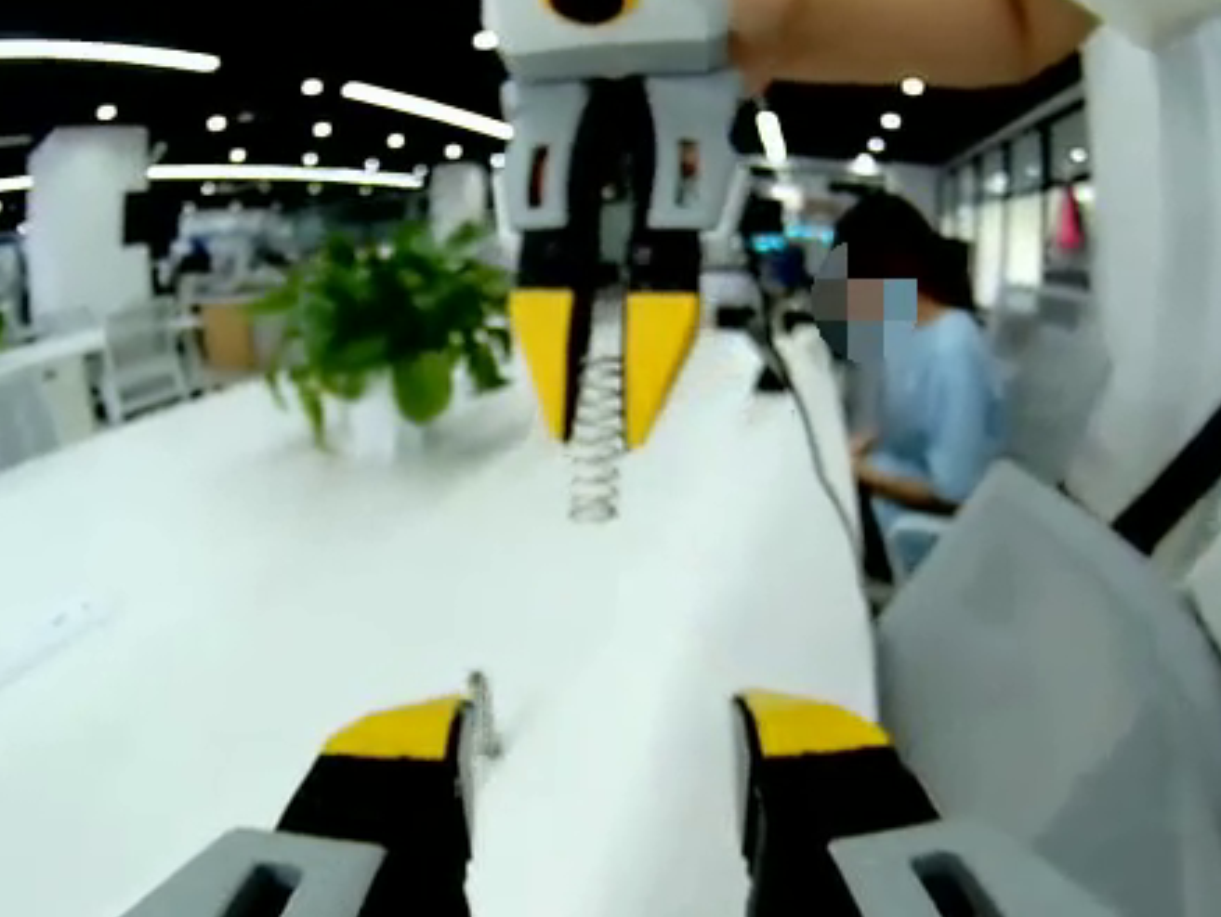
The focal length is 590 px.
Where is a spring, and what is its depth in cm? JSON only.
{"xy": [600, 430], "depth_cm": 18.6}
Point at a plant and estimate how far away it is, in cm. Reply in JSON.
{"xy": [408, 305], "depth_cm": 63.2}
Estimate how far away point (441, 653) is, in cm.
37.2
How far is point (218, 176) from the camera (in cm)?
474.3
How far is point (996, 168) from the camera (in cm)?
418.1
